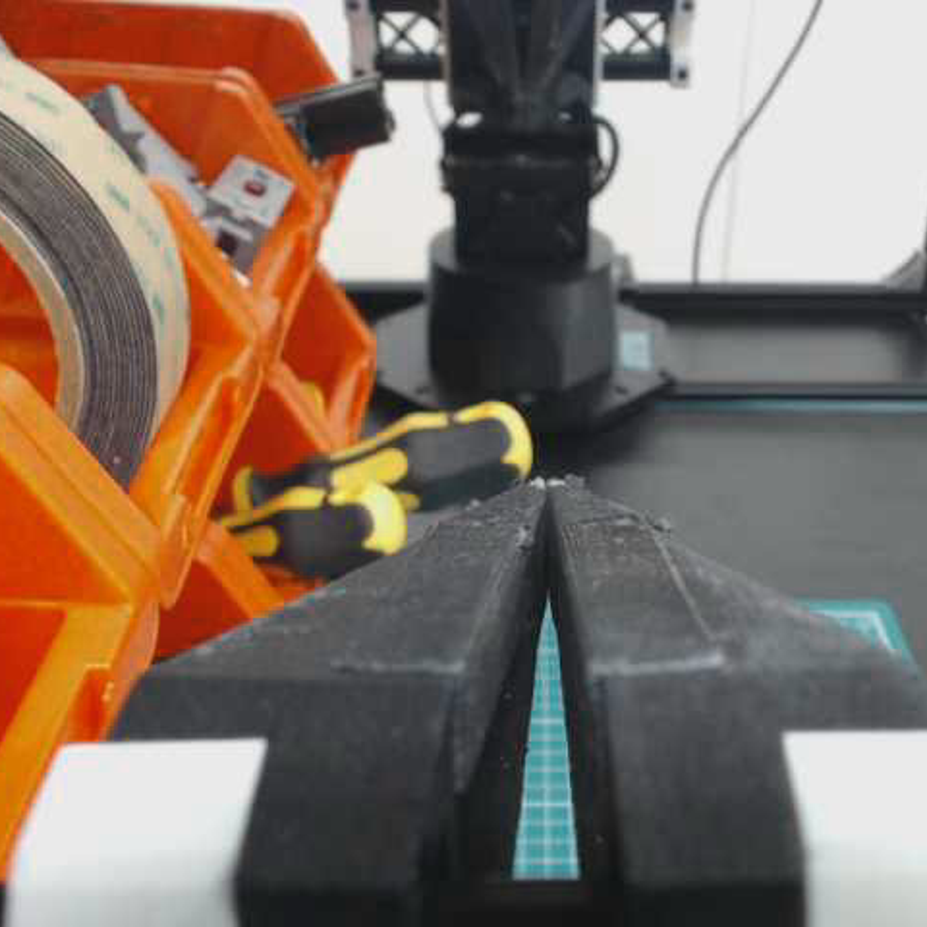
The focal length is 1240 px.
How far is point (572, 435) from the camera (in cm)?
77.4
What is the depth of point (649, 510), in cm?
71.4
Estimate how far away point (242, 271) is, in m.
0.36
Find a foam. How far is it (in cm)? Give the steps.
Location: (80, 273)
Edge pixels: (24, 275), (164, 215)
Apparent size = sqrt((164 - 24)**2 + (275 - 215)**2) = 152 px
True size ~ 3.1 cm
Depth = focal length * true size / apparent size = 1240 * 3.1 / 152 = 25.3 cm
